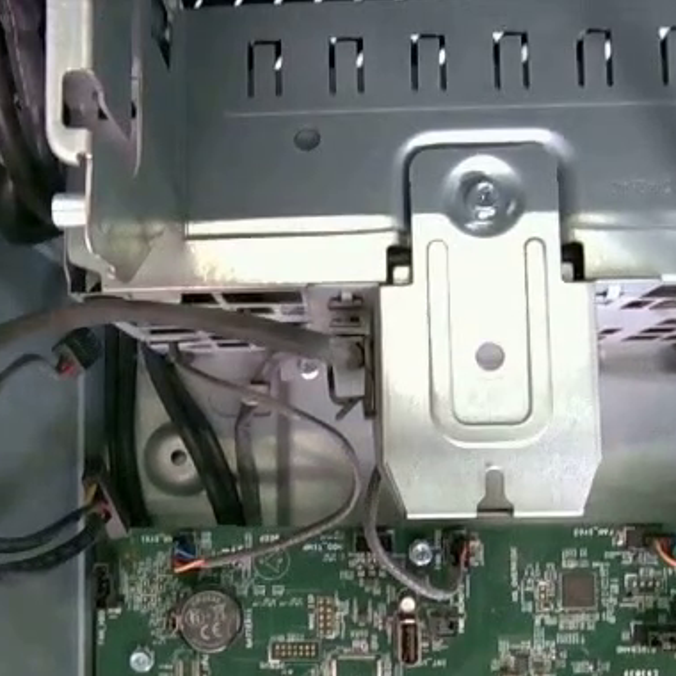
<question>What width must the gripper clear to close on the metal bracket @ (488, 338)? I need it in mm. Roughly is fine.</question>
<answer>48</answer>
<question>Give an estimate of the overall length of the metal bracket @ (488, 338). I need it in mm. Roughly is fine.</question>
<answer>82</answer>
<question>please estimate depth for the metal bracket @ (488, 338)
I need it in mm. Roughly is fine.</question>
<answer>157</answer>
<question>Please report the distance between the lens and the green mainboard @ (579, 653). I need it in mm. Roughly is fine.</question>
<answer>232</answer>
